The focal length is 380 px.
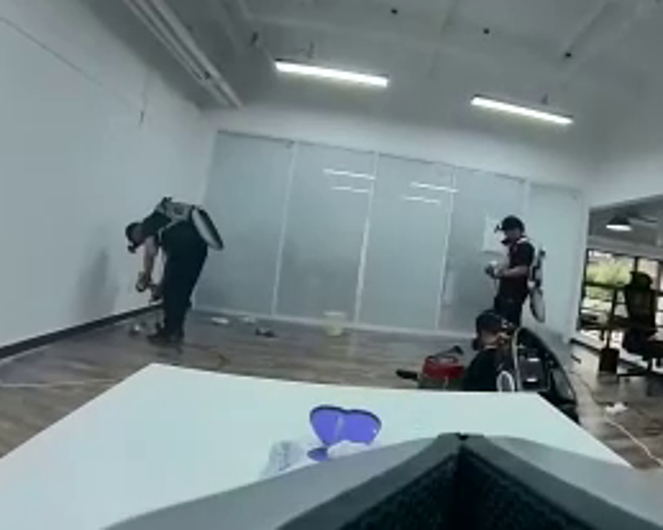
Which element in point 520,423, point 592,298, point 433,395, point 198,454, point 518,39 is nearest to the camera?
point 198,454

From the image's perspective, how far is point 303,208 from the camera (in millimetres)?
4963

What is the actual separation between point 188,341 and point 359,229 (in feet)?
7.878

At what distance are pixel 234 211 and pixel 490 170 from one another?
337.9 centimetres

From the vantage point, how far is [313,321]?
490.6 cm

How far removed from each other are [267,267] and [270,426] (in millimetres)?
4414

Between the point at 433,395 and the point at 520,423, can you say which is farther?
the point at 433,395

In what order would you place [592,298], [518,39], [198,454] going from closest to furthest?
[198,454], [518,39], [592,298]

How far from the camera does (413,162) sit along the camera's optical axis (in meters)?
4.852

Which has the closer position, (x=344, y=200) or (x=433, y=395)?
(x=433, y=395)

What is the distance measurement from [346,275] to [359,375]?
1934 millimetres

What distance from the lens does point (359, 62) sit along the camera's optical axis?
4796 millimetres

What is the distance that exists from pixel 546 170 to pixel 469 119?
1304 mm

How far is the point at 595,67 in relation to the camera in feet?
11.691

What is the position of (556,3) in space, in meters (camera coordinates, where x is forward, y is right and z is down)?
(2.848, 2.017, -2.589)

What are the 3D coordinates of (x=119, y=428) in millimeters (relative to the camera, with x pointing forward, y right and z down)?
(554, -323, 237)

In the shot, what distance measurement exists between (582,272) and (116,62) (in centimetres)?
590.0

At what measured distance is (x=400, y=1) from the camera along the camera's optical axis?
11.783 feet

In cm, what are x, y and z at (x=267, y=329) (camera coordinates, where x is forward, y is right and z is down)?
(441.5, -71.8, 70.5)

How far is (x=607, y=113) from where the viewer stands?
13.822 ft

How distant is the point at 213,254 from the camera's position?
5058 mm

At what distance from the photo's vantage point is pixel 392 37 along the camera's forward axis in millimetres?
3910

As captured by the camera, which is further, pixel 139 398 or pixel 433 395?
pixel 433 395
